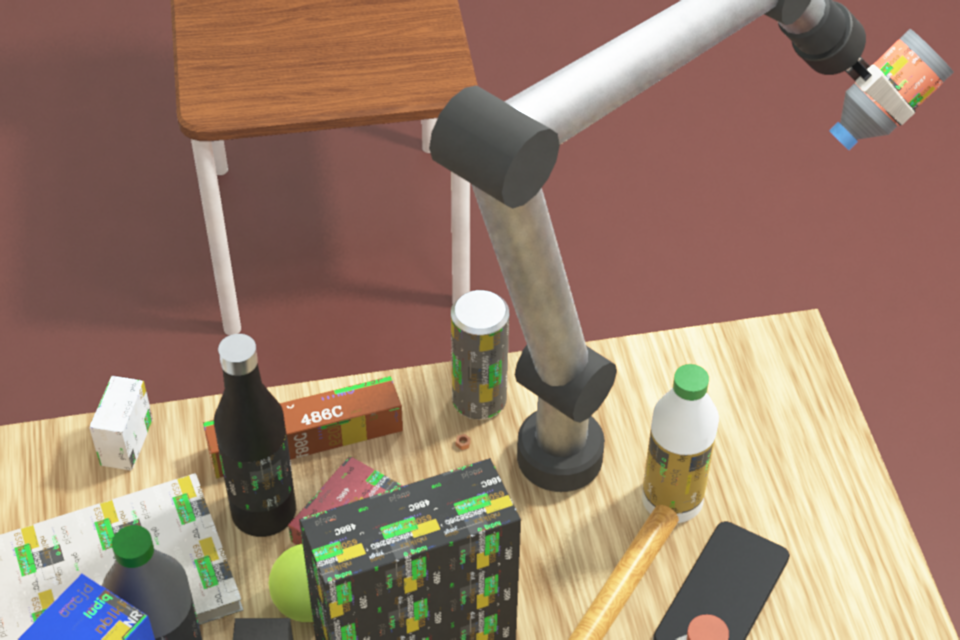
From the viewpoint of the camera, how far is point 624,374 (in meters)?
1.631

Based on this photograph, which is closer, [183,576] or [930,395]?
[183,576]

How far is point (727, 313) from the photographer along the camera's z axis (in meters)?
2.763

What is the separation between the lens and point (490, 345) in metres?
1.508

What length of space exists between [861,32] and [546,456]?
521 millimetres

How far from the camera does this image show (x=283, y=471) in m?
1.454

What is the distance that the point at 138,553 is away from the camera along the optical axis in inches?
48.84

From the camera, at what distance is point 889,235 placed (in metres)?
2.882

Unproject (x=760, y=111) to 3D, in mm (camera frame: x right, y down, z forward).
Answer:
(521, -387, 3090)

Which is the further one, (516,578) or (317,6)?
(317,6)

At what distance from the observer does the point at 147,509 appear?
4.927 ft

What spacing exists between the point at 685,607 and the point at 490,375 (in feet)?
0.908

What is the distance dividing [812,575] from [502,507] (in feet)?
1.174

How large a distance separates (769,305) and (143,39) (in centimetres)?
132.3

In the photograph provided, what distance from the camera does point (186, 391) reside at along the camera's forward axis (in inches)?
104.33

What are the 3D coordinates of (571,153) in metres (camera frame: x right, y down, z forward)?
(0.166, -0.302, 3.013)

